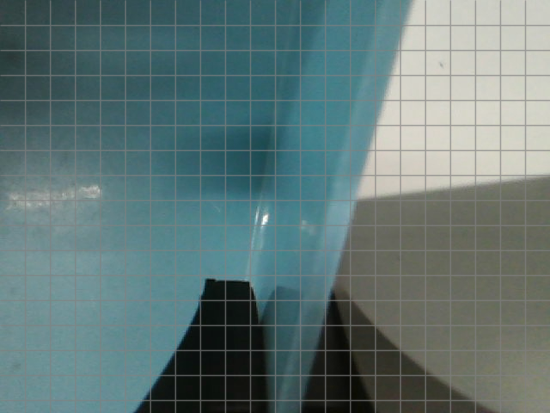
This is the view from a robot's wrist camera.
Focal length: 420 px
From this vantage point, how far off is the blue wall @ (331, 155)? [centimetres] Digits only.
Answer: 8.8
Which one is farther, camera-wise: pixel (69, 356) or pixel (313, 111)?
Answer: pixel (69, 356)
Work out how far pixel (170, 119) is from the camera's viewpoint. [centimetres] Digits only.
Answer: 15.7
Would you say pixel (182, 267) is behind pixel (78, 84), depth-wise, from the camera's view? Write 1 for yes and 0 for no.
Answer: 1
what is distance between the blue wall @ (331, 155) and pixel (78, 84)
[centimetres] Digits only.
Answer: 10.4
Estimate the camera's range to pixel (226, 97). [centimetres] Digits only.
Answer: 15.7
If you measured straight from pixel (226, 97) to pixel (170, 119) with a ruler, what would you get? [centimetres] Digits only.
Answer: 2.2
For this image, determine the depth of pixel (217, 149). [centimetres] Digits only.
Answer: 16.2
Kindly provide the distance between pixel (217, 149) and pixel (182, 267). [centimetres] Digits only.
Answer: 5.1
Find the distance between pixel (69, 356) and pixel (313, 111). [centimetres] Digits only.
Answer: 14.6
